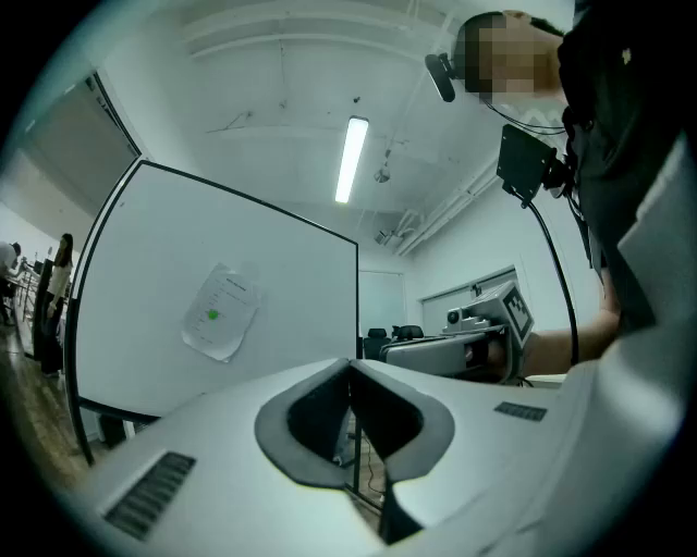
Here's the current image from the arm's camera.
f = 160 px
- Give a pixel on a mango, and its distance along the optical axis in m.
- Mango not visible.
- Find the paper and give the pixel.
- <221, 312>
